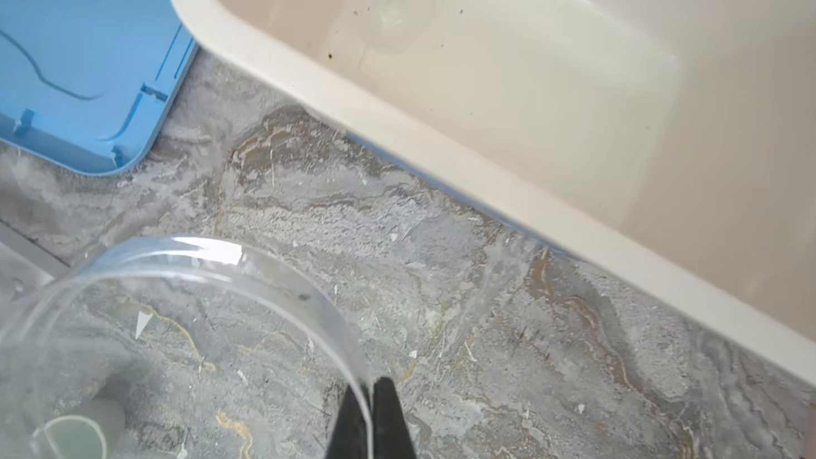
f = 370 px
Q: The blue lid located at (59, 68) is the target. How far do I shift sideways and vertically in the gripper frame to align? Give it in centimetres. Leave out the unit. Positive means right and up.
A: (-22.2, 3.6)
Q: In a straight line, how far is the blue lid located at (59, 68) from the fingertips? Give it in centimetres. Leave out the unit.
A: 31.7
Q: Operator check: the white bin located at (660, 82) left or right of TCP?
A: right
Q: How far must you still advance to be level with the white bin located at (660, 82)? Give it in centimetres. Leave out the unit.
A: 25.1
